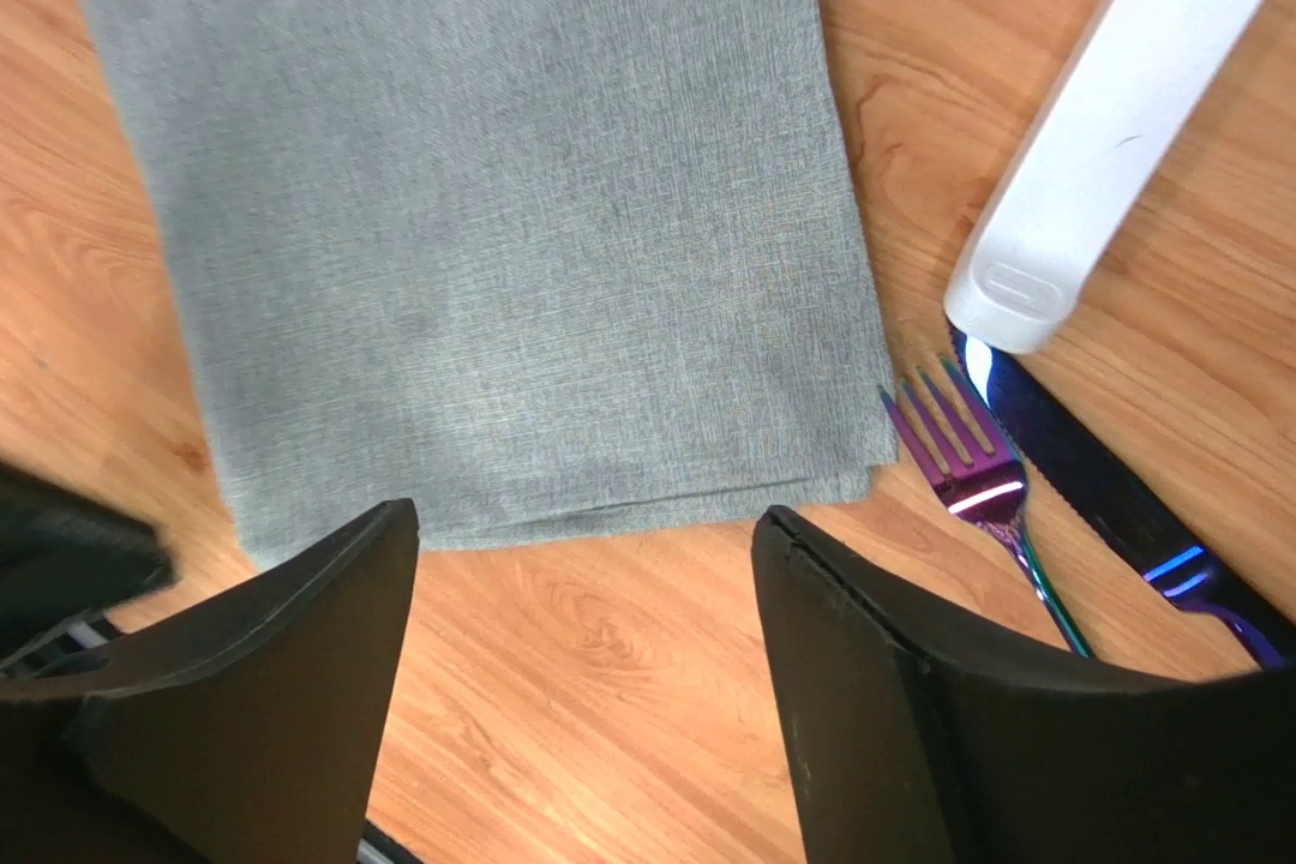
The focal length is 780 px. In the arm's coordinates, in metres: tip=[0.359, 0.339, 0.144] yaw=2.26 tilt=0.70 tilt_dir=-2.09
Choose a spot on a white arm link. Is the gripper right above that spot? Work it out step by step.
White arm link: at (1087, 161)
Spot straight below the gripper: (687, 399)
Offset right in the picture ≈ 0.105 m
Offset up in the picture ≈ 0.071 m
Picture right, in the arm's axes = (cos(yaw), sin(yaw)) = (cos(2.26), sin(2.26)) = (-0.636, 0.772)
Picture up, in the arm's axes = (-sin(yaw), cos(yaw)) = (-0.772, -0.636)
Move = offset right × picture right + offset up × picture up = 0.105 × (-0.636, 0.772) + 0.071 × (-0.772, -0.636) = (-0.122, 0.036) m
Target = tip + move = (0.359, 0.339) + (-0.122, 0.036) = (0.237, 0.375) m
Length of the move = √((-0.122)² + 0.036²) = 0.127 m
Lined up (within 0.02 m)? 0.127 ≥ 0.02, so no
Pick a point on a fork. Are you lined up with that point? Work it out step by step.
Fork: at (970, 479)
Spot straight below the gripper: (687, 399)
Offset right in the picture ≈ 0.090 m
Offset up in the picture ≈ -0.021 m
Picture right, in the arm's axes = (cos(yaw), sin(yaw)) = (cos(2.26), sin(2.26)) = (-0.636, 0.772)
Picture up, in the arm's axes = (-sin(yaw), cos(yaw)) = (-0.772, -0.636)
Move = offset right × picture right + offset up × picture up = 0.090 × (-0.636, 0.772) + (-0.021) × (-0.772, -0.636) = (-0.041, 0.083) m
Target = tip + move = (0.359, 0.339) + (-0.041, 0.083) = (0.318, 0.422) m
Length of the move = √((-0.041)² + 0.083²) = 0.093 m
Lined up (within 0.02 m)? 0.093 ≥ 0.02, so no
